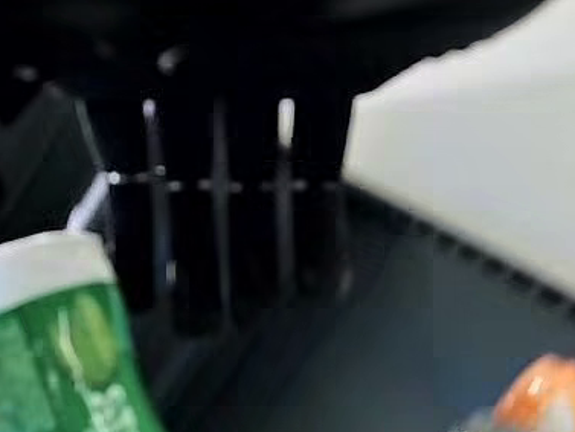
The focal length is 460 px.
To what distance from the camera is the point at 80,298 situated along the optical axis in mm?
82

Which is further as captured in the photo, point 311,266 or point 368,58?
point 311,266

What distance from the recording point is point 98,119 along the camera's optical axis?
94 mm

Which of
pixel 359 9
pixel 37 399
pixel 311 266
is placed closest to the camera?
pixel 359 9

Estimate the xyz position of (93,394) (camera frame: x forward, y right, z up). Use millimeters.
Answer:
(80, -35, -32)

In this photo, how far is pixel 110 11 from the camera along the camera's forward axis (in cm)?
5.2

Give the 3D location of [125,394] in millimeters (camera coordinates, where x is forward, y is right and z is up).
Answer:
(85, -30, -34)

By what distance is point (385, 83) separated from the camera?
0.076 meters

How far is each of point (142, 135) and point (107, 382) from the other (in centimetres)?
5.2

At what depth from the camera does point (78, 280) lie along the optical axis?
3.26 inches

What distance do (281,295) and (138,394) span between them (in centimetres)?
3.9

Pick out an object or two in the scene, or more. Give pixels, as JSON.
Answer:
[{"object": "green bottle", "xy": [63, 408]}]

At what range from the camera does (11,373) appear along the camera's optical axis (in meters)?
0.076

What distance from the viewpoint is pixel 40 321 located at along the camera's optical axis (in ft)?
0.255

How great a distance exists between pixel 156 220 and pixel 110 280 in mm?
21

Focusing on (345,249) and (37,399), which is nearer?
(37,399)

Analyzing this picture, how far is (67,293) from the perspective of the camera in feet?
0.265
